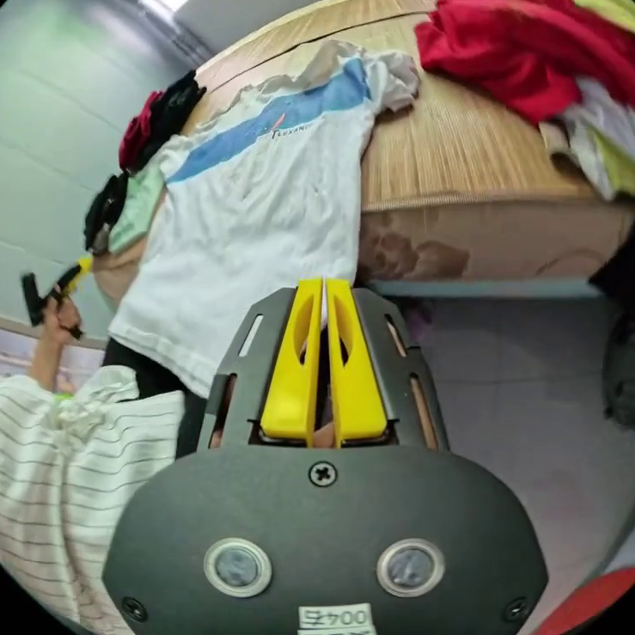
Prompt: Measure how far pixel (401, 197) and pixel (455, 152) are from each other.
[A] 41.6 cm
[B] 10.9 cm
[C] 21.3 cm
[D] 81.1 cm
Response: [B]

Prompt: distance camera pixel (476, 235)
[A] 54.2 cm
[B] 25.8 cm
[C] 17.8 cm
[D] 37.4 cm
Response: [B]

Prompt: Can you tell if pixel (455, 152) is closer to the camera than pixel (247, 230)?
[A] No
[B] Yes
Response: [B]

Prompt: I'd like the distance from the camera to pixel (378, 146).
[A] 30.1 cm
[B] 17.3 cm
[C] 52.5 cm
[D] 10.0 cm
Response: [A]

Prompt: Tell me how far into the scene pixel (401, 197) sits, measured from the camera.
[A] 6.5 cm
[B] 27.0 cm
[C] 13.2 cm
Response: [B]

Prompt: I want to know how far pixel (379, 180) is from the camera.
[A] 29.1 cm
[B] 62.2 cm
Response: [A]

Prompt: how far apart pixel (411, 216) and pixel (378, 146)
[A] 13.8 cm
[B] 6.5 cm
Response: [A]

